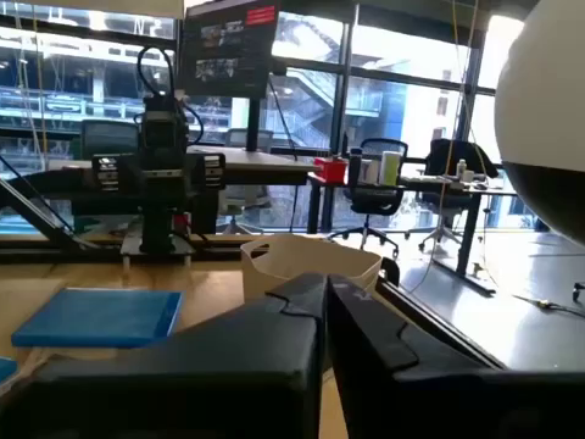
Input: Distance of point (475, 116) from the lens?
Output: The depth is 160.0 in.
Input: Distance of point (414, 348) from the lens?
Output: The depth is 2.5 in.
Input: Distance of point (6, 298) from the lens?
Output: The depth is 21.2 in.
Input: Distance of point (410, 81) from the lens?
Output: The depth is 151.8 in.
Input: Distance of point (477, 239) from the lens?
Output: The depth is 145.6 in.
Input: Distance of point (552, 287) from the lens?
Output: The depth is 122.0 in.
